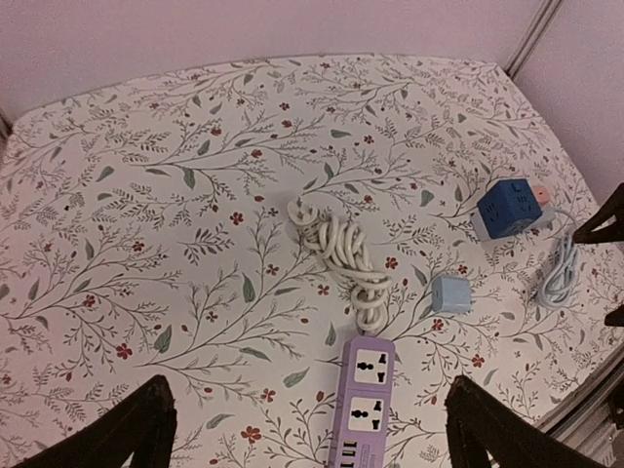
What's the camera depth reading for pixel <487, 183>? Round it. 49 cm.
Checking: how far is pixel <284, 353> from my camera right now? Round it. 34 cm.
Pixel <563, 312> is how far from the camera? Round it. 40 cm.
What is the distance between the camera and pixel <494, 370>? Round it. 35 cm.
I'd like the distance from the camera to pixel <398, 136>. Round it. 50 cm.
How far does pixel <563, 312> sit from pixel <357, 59>? Round it. 58 cm.
Camera distance of pixel <315, 34>? Round it. 54 cm.
So how far away from us is pixel <357, 59> in this picture? Round it. 59 cm.
